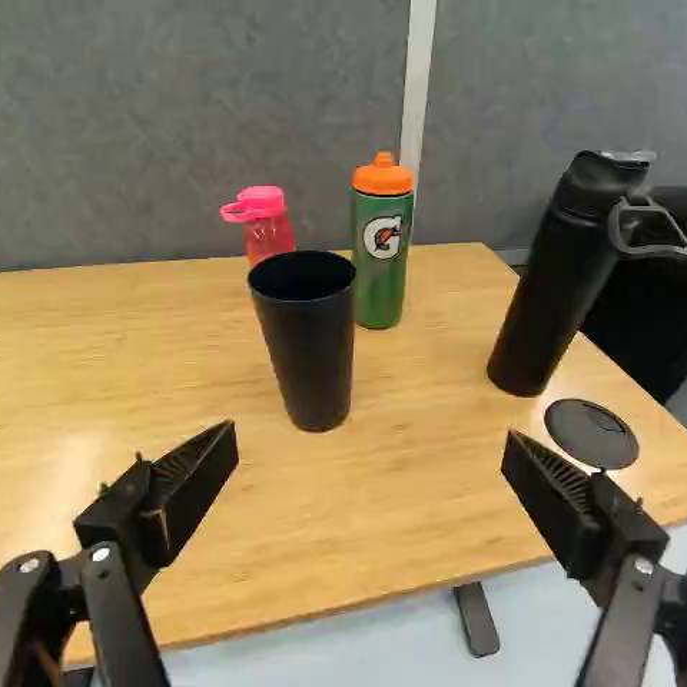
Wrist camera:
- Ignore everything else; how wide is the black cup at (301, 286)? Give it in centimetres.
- A gripper closing on the black cup at (301, 286) needs an opening of about 7.3 cm.
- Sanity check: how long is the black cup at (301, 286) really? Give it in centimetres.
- End to end, the black cup at (301, 286) spans about 17.6 cm.
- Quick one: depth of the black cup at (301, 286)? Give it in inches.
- The black cup at (301, 286) has a depth from the camera of 12.8 in.
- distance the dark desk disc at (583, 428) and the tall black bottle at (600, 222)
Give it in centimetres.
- A straight line from the dark desk disc at (583, 428) to the tall black bottle at (600, 222) would be 22.2 cm long.
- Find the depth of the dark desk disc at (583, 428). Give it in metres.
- Along the camera's viewing axis, the dark desk disc at (583, 428) is 0.377 m out.
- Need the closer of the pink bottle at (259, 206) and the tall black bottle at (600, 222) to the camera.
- Comparing how far the pink bottle at (259, 206) and the tall black bottle at (600, 222) are from the camera, the nearer is the tall black bottle.
